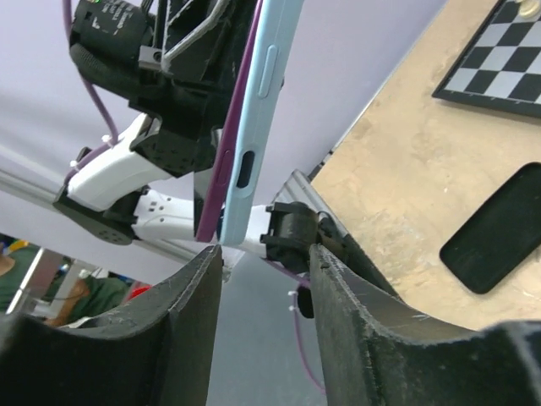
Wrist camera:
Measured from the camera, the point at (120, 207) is 0.507 meters away.
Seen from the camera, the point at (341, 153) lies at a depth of 0.728 meters.
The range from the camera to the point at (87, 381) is 0.038 meters.
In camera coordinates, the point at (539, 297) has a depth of 0.352 meters.
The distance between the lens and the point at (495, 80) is 0.478 meters.
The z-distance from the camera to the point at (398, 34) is 0.713 meters.
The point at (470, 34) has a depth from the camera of 0.583 meters.
